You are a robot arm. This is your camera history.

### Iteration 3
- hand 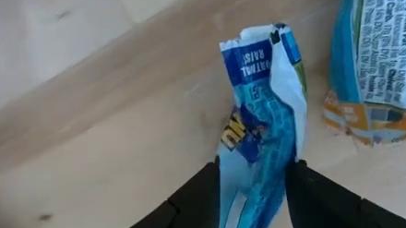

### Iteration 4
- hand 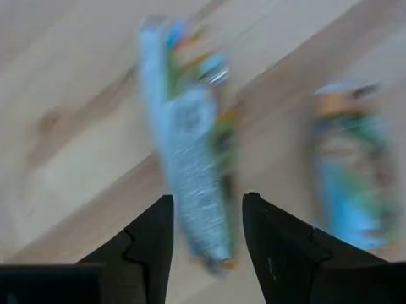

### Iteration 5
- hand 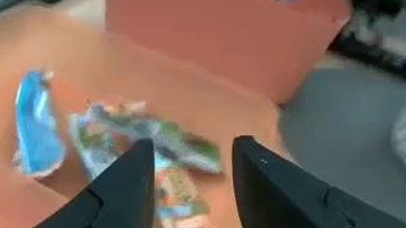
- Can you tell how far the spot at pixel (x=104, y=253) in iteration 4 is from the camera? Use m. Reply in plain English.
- It's about 0.060 m away.
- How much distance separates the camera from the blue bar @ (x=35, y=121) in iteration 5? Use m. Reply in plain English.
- The camera is 0.296 m from the blue bar @ (x=35, y=121) in iteration 5.
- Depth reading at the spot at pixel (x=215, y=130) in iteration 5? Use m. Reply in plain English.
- The depth is 0.384 m.
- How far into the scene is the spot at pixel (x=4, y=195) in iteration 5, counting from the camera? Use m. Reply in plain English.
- 0.217 m.
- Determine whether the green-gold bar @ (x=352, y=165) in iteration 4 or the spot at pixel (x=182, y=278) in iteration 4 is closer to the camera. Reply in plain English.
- The green-gold bar @ (x=352, y=165) in iteration 4 sits closer.
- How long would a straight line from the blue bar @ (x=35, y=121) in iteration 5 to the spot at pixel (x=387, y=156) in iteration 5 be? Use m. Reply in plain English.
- Estimated: 0.363 m.
